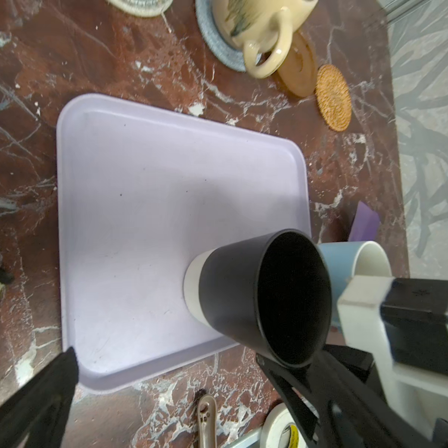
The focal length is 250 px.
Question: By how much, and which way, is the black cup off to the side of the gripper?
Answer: right 3.0 inches

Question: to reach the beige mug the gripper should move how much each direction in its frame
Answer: right 2.6 inches, up 5.5 inches, forward 9.5 inches

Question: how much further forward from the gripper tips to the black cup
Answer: approximately 5.3 inches

